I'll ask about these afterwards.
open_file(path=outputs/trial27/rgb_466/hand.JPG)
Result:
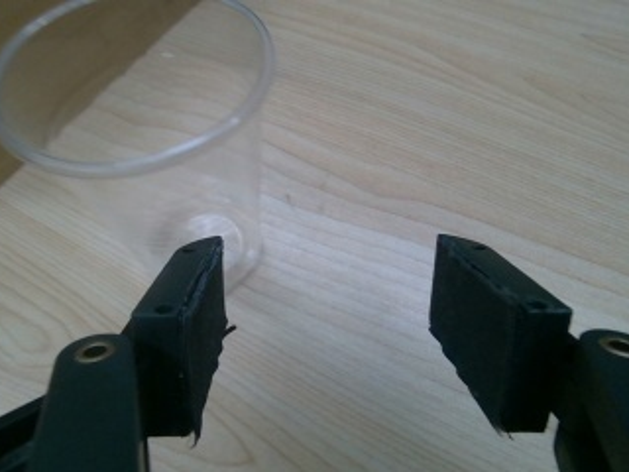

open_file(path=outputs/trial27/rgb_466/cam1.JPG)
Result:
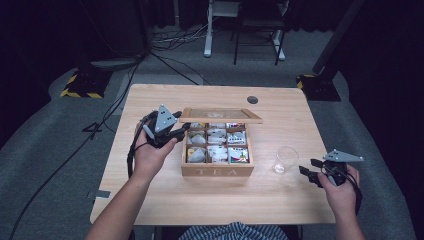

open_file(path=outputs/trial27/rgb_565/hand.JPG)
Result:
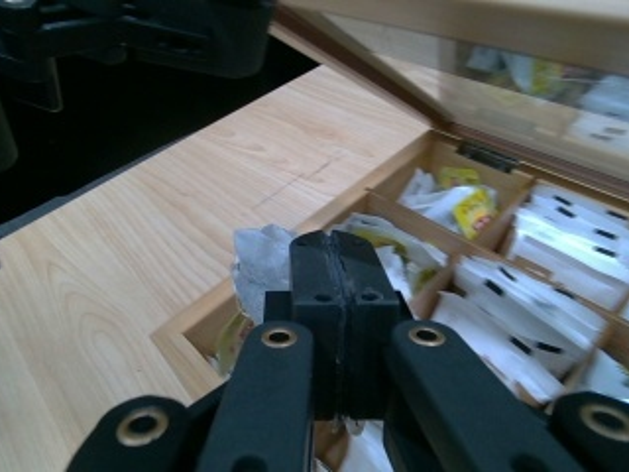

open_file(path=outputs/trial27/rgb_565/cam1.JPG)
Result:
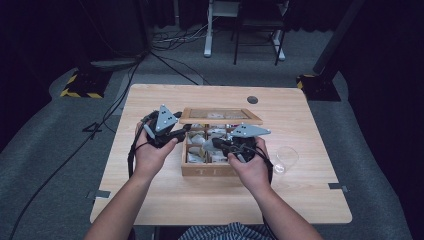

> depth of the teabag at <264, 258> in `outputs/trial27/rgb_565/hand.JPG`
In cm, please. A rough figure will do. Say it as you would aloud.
Thirteen centimetres.
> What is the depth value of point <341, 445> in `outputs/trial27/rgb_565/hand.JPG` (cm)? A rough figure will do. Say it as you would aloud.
Eighteen centimetres.
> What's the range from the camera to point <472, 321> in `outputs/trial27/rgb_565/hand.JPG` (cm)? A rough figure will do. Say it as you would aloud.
Twenty centimetres.
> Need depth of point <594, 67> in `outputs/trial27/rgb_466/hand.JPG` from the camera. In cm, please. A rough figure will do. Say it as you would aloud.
Twenty-five centimetres.
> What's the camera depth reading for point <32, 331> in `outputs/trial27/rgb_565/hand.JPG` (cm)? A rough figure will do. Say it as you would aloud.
Thirty centimetres.
